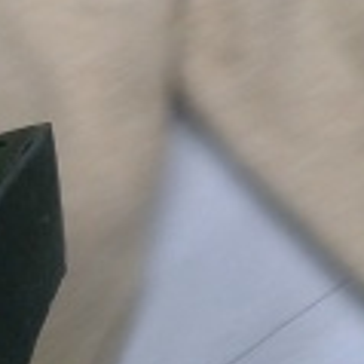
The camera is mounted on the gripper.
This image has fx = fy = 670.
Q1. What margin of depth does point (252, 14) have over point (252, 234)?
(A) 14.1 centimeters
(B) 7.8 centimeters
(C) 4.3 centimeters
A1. (C)

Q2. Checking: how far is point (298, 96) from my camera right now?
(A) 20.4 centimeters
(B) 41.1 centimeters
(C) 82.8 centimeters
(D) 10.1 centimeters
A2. (A)

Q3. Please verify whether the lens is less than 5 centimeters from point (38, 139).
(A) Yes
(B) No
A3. (B)

